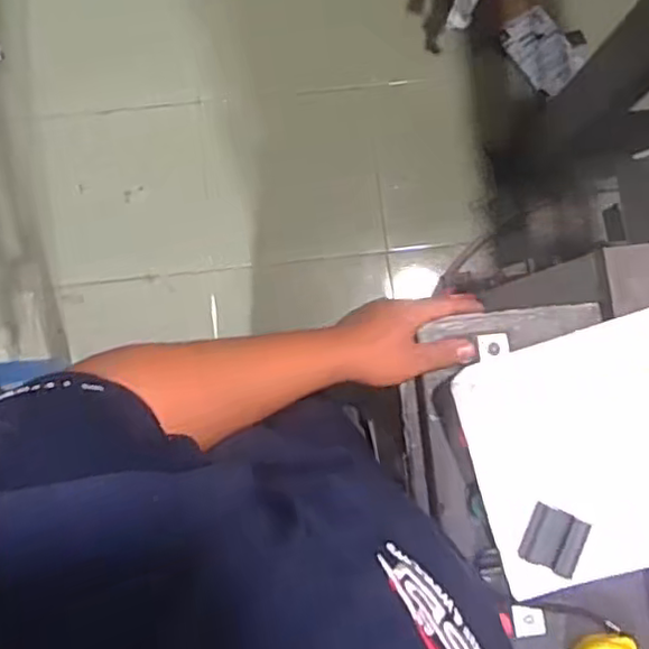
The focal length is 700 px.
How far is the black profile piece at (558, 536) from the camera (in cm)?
63.7
